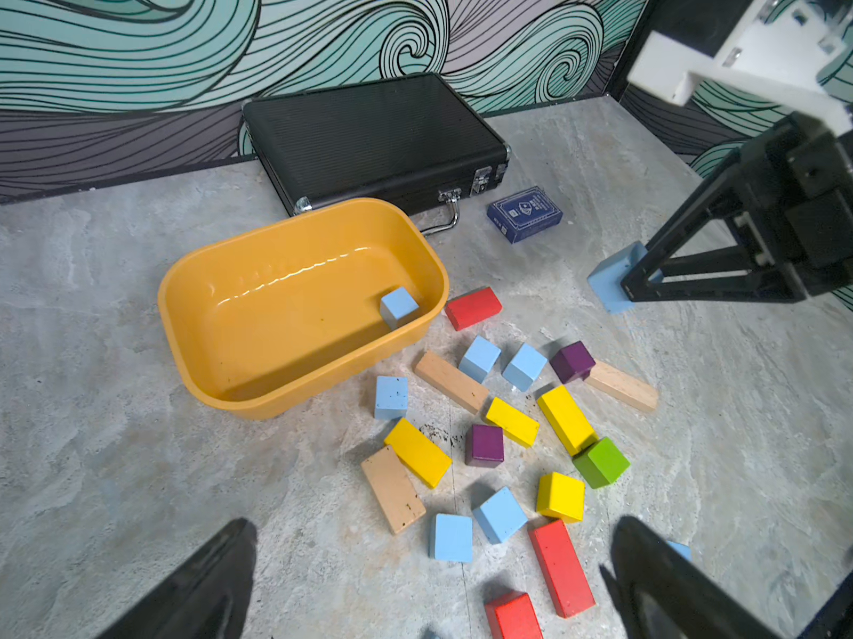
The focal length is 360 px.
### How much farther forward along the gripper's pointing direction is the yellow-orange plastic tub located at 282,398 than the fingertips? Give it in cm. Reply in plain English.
The approach-axis offset between the TCP and the yellow-orange plastic tub located at 282,398 is 17.3 cm.

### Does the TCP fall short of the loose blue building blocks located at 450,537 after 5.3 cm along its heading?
Yes

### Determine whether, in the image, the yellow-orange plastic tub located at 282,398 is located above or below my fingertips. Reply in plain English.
In the image, the yellow-orange plastic tub located at 282,398 is above the fingertips.

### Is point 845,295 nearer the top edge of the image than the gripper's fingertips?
Yes.

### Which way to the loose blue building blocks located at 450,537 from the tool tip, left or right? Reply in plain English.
The side of the gripper that the loose blue building blocks located at 450,537 is on is the right.

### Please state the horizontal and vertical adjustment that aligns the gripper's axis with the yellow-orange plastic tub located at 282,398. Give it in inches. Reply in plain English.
In the end effector's frame, pointing the fingers straight at the yellow-orange plastic tub located at 282,398 calls for a shift of 4.8 in left and 3.7 in down.

